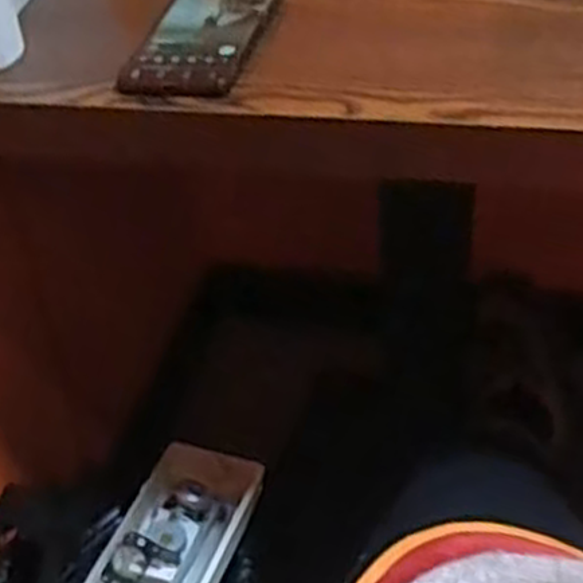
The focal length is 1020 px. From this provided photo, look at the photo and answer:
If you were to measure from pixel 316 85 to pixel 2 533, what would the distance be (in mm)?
584

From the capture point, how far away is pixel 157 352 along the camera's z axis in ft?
4.345

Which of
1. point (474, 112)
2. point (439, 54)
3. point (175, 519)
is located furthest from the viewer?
point (175, 519)

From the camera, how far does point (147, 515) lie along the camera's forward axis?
953mm

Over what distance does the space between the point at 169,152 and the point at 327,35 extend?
0.606 meters

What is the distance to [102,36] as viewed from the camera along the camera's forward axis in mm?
707

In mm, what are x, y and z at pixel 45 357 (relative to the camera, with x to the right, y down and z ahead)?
(-268, 72, 1091)

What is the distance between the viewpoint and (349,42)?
64.9 cm

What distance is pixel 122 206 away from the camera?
1.170m

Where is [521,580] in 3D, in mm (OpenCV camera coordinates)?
(73, 92, 321)

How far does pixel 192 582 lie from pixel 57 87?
485 mm

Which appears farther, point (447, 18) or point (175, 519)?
point (175, 519)

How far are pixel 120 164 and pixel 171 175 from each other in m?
0.107

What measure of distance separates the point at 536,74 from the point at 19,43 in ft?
1.071

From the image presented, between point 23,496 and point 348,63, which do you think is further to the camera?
point 23,496

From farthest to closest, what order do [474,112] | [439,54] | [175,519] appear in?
[175,519] → [439,54] → [474,112]

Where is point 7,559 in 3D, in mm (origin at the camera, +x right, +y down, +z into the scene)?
(-278, 262, 969)

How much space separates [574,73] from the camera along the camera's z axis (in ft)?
2.007

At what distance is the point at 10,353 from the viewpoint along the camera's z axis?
104.0cm

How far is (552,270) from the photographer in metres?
1.379

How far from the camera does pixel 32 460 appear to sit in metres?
1.103

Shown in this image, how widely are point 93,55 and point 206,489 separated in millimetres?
456
